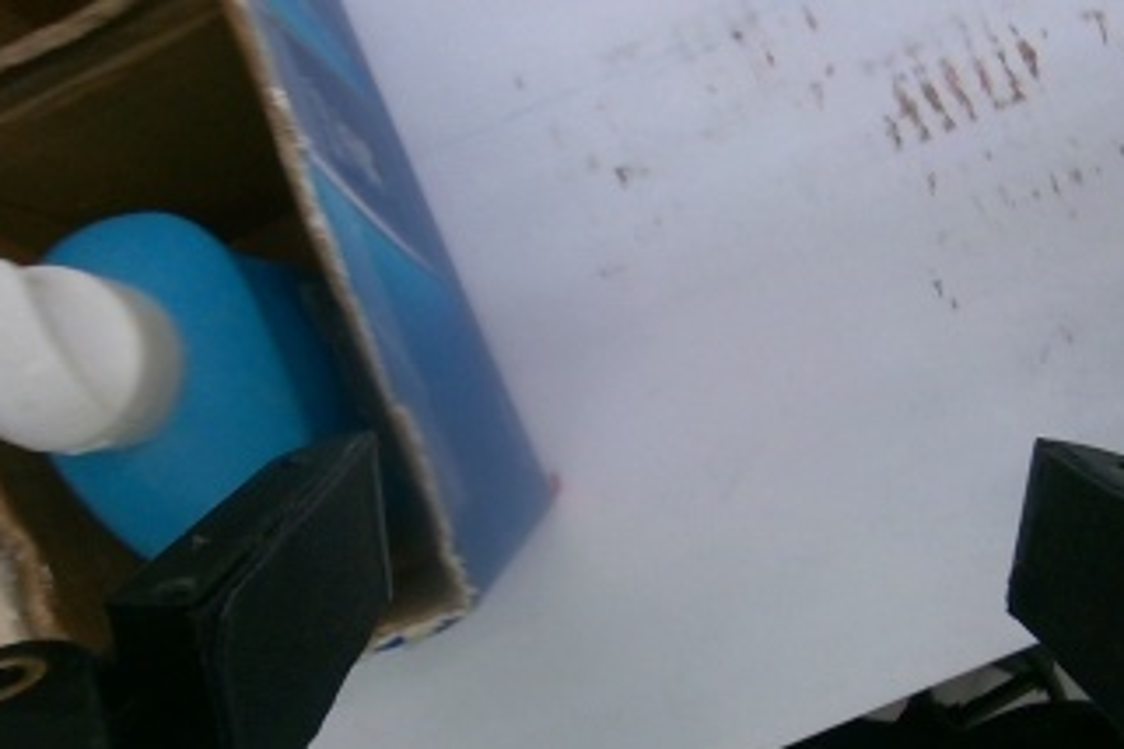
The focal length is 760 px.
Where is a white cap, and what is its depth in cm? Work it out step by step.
Pixel: (50, 351)
Edges: (44, 449), (64, 268)
Span in the image = √((64 - 44)² + (449 - 268)²) = 182 px
Physical span ≈ 3.2 cm
Distance = focal length · physical span / span in the image = 760 · 3.2 / 182 = 13.4 cm
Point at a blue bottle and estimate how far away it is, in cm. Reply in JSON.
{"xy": [208, 397], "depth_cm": 15.2}
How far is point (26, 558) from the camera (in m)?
0.159
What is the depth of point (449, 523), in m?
0.165
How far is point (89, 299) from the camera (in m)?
0.130
